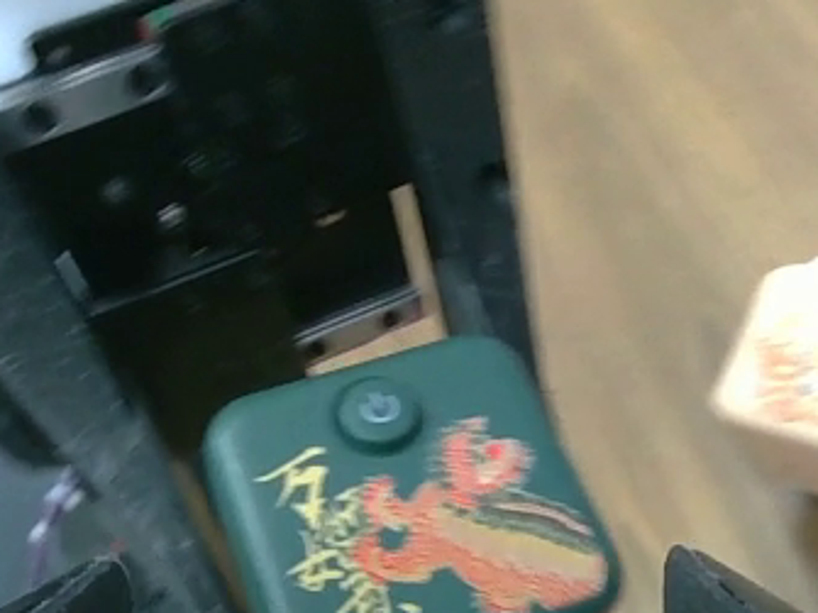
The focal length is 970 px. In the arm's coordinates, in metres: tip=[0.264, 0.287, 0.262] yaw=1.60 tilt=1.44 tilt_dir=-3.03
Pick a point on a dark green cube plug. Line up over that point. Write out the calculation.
Dark green cube plug: at (418, 540)
Going straight down, the gripper lands at: (393, 576)
Error right in the image ≈ 0.004 m
Error up in the image ≈ 0.005 m
Image right, in the arm's axes = (cos(yaw), sin(yaw)) = (cos(1.60), sin(1.60)) = (-0.029, 1.000)
Image up, in the arm's axes = (-sin(yaw), cos(yaw)) = (-1.000, -0.029)
Move = error right · image right + error up · image up = 0.004 · (-0.029, 1.000) + 0.005 · (-1.000, -0.029) = (-0.005, 0.004) m
Goal = tip + move = (0.264, 0.287) + (-0.005, 0.004) = (0.259, 0.291) m
Length of the move = √((-0.005)² + 0.004²) = 0.006 m
Lined up to begin with (within 0.02 m)? 0.006 < 0.02, so yes
